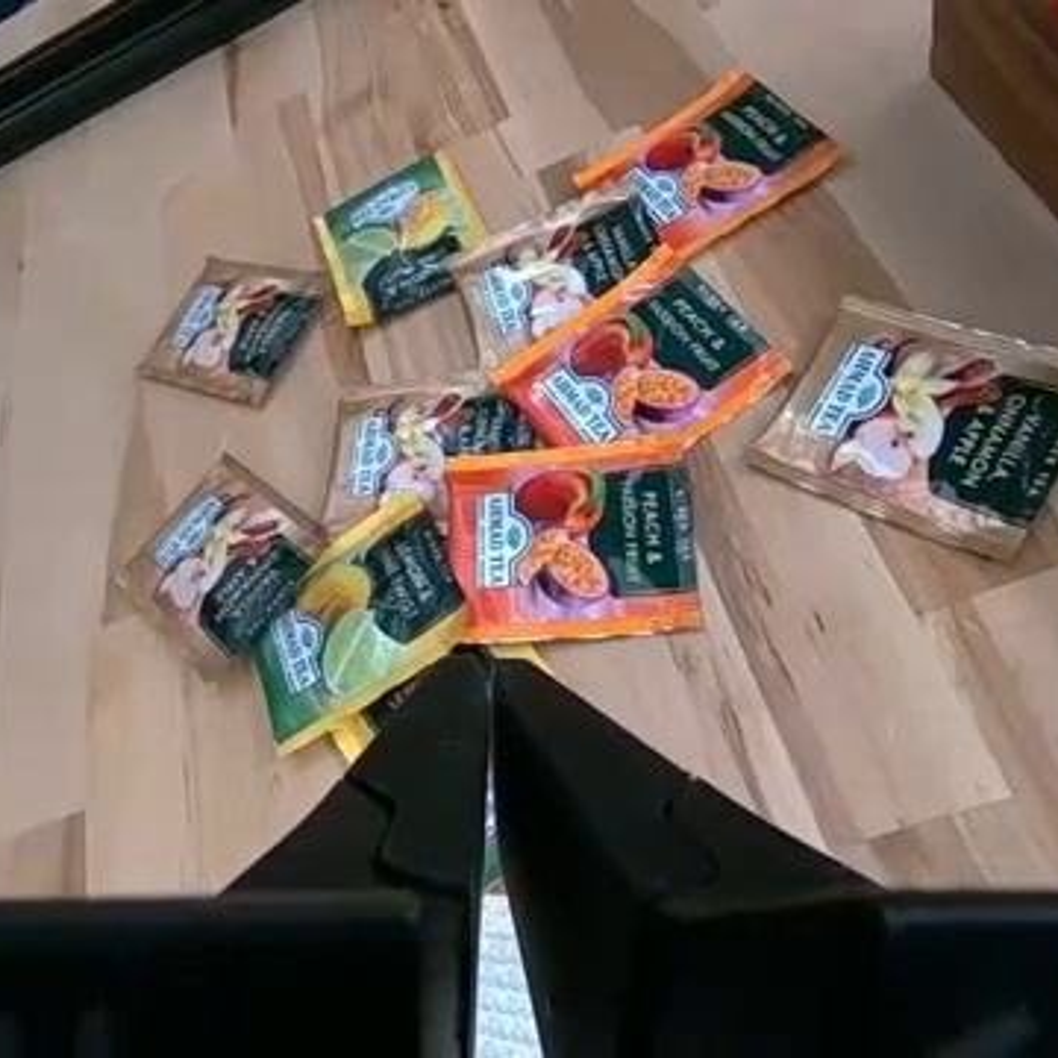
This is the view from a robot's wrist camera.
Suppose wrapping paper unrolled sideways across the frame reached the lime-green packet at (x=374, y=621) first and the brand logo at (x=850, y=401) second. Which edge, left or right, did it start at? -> left
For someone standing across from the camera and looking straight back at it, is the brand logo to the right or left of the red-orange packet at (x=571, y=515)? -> left
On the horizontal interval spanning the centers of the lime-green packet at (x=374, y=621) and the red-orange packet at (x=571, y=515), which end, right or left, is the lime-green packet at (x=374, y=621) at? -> left
